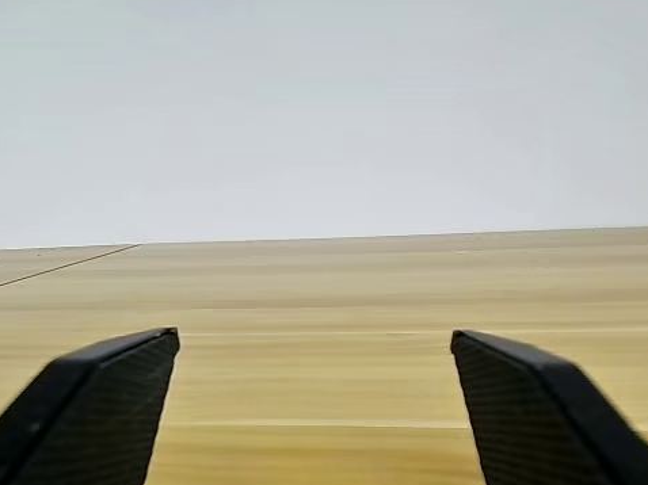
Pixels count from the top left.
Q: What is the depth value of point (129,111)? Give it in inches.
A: 22.4 in
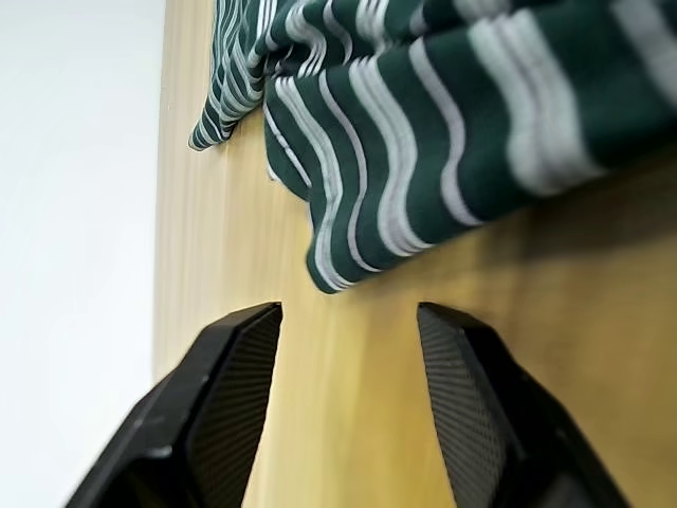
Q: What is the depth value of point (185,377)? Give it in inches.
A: 2.4 in
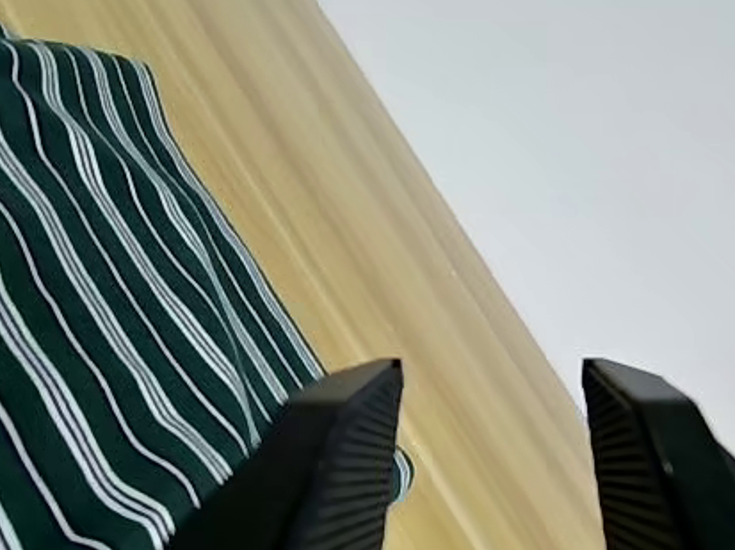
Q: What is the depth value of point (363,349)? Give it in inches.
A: 14.6 in
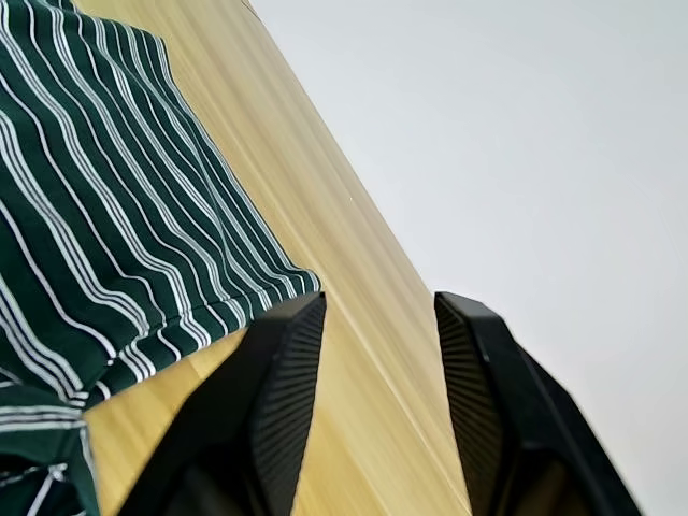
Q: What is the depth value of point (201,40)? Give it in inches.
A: 16.7 in
